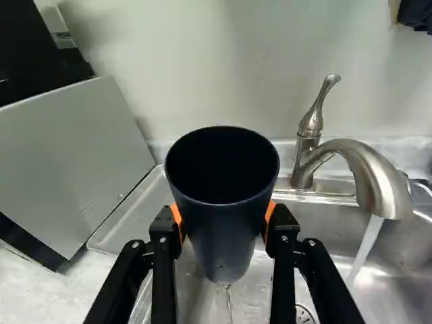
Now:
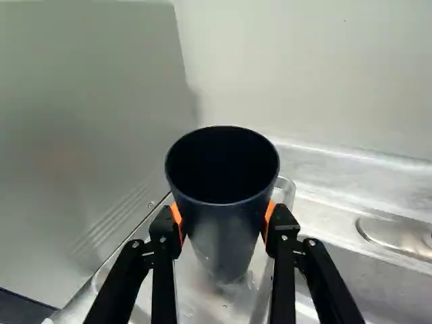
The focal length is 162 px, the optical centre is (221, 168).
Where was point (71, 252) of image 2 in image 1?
[71, 223]
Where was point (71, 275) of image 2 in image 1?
[73, 238]
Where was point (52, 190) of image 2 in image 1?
[58, 186]
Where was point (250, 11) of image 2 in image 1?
[160, 70]
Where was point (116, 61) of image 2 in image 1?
[82, 114]
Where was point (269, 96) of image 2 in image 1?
[187, 114]
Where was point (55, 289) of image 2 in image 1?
[64, 245]
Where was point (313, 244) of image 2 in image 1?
on the gripper
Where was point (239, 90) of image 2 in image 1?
[169, 114]
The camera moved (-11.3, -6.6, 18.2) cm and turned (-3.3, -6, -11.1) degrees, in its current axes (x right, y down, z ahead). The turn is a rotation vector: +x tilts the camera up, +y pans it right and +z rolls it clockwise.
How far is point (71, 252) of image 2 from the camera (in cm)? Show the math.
Match in image 1: (71, 223)
Lens distortion: small
Without the rotation = (71, 223) rotated by (3.3, 6, 11.1) degrees = (95, 183)
Disparity in y = 183 - 252 = -69 px
Pixels from centre = 183 - 168 = 15 px
Depth = (focal length · move down - pixels from centre · move ahead) / disparity = (162 · (-6.6) - 15 · 18.2) / (-69) = (-1069.2 - 273) / (-69) = -1342.2 / (-69) = 19.5 cm
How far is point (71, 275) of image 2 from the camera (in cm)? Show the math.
Match in image 1: (73, 238)
Lens distortion: small
Without the rotation = (73, 238) rotated by (3.3, 6, 11.1) degrees = (95, 197)
Disparity in y = 197 - 275 = -78 px
Pixels from centre = 197 - 168 = 29 px
Depth = (focal length · move down - pixels from centre · move ahead) / disparity = (162 · (-6.6) - 29 · 18.2) / (-78) = (-1069.2 - 527.8) / (-78) = -1597 / (-78) = 20.5 cm
